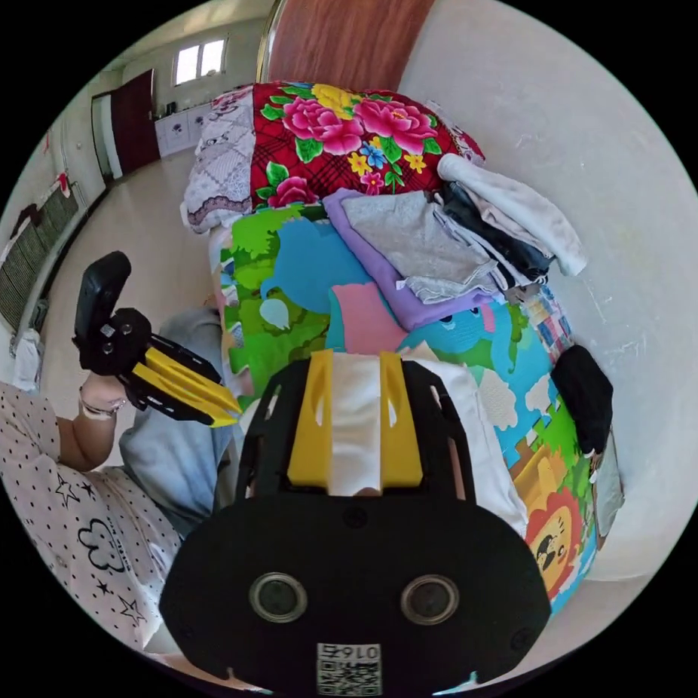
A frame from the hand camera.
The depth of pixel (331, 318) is 35.0 cm.
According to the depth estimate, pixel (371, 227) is 42.2 cm from the camera.
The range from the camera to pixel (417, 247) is 39.7 cm.
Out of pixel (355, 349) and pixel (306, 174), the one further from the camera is pixel (306, 174).
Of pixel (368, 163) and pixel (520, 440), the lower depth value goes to pixel (520, 440).
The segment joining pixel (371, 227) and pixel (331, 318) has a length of 24.1 cm.
